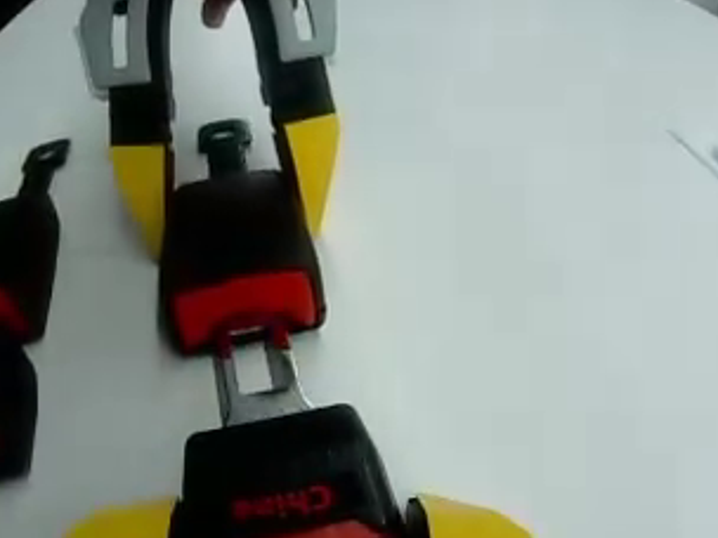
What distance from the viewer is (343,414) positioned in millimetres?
126

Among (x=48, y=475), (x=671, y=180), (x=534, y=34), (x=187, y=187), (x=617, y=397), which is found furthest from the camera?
(x=534, y=34)

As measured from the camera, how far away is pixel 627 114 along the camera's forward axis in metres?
0.309

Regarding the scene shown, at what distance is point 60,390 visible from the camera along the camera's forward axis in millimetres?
145

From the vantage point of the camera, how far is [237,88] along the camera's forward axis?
305mm

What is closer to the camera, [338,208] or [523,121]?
[338,208]

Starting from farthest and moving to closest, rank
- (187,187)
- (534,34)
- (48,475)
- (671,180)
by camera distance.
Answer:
(534,34) → (671,180) → (187,187) → (48,475)

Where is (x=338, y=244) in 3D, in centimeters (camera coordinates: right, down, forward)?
(-0.8, -1.0, 20.1)

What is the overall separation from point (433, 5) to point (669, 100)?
9.91 inches

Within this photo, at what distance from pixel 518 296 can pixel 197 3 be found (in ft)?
1.582

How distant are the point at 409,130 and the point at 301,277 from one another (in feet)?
0.481

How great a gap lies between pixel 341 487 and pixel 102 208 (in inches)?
7.08

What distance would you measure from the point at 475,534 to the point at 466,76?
30.7 centimetres

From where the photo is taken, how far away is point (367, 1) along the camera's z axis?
462 mm

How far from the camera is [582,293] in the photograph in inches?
7.35

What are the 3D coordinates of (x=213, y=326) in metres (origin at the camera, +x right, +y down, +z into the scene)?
(-0.046, 0.018, 0.152)

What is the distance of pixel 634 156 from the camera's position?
0.267 m

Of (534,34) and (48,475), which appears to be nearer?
(48,475)

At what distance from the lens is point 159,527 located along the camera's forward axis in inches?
3.31

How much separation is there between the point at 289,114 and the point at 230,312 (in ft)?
0.262

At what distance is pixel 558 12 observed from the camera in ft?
1.605

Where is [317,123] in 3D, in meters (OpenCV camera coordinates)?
(-0.015, -0.056, 0.185)

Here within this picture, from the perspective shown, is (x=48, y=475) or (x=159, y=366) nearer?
(x=48, y=475)
